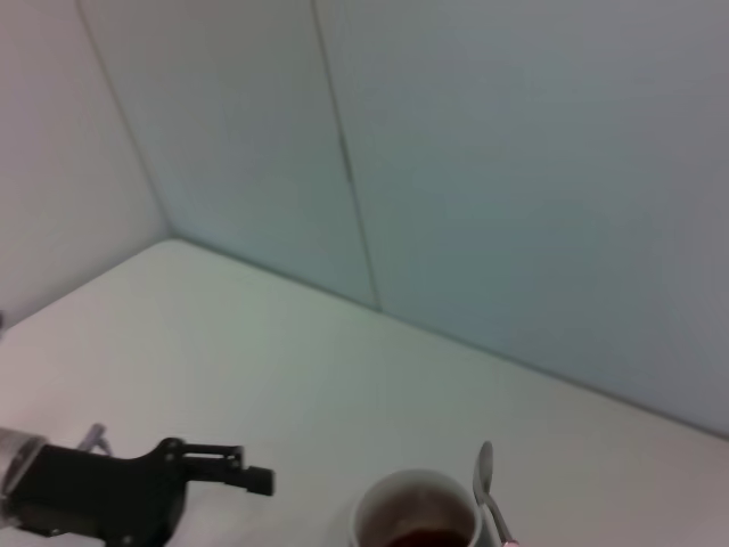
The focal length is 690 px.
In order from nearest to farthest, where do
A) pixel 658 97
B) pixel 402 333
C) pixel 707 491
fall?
pixel 658 97
pixel 707 491
pixel 402 333

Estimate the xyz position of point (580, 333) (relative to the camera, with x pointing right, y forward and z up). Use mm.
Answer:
(169, 563, -47)

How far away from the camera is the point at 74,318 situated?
2.725ft

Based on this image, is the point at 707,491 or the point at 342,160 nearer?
the point at 707,491

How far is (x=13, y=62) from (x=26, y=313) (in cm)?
30.1

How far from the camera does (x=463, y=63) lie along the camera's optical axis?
1.608 ft

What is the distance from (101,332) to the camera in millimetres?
795

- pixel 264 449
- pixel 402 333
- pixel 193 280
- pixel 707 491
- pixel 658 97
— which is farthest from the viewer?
pixel 193 280

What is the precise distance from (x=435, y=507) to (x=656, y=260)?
0.226 m

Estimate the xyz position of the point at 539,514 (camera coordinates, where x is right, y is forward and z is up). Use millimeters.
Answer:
(121, 502, -173)

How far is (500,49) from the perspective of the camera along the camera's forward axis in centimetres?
46.5

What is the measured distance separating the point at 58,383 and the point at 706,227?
2.062 feet

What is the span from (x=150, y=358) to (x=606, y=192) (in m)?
0.497

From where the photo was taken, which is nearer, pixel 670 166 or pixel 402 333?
pixel 670 166

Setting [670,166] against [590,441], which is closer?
[670,166]

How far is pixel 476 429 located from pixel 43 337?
52.2 cm

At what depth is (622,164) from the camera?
0.455 m

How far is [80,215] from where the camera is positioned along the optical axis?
34.92 inches

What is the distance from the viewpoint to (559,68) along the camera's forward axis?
445 mm

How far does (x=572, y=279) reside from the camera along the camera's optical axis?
0.536 meters

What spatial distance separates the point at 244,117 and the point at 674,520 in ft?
1.705

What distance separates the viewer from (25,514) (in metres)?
0.422

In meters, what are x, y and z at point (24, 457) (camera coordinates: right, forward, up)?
(-0.216, 0.433, -0.113)
